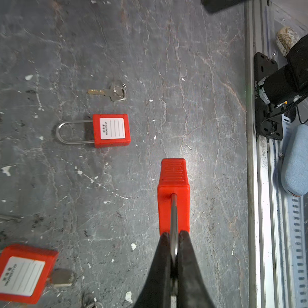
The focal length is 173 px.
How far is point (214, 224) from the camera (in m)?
0.28
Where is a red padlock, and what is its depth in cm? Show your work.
Location: (173, 191)
Opposite edges: (157, 196), (189, 196)
Size in the image = 189 − 157 = 32 px
Physical size ≈ 2.0 cm
Depth = focal length × physical size ÷ size in the image = 173 × 2.0 ÷ 32 = 10.8 cm
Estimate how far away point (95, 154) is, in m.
0.23
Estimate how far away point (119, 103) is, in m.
0.26
